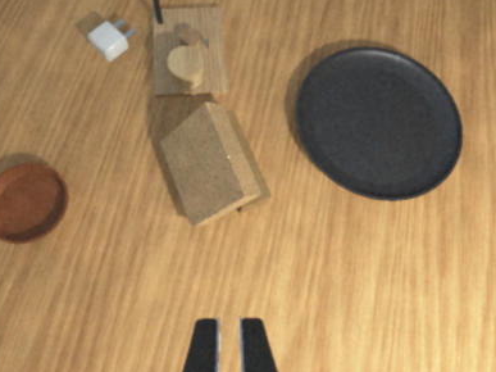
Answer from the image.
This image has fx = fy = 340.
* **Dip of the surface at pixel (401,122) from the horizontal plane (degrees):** 0
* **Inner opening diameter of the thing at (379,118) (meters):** 0.208
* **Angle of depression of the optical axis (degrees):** 74
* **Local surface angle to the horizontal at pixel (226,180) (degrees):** 45
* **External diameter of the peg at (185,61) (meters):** 0.045
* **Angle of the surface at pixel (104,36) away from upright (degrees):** 90
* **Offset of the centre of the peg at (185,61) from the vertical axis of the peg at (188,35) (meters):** 0.054
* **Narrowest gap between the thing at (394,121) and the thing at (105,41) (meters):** 0.233
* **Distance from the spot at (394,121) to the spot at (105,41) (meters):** 0.391
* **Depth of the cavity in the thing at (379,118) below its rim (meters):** 0.013
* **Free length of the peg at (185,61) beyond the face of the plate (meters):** 0.029
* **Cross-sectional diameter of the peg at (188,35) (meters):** 0.026
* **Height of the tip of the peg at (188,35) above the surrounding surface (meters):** 0.009
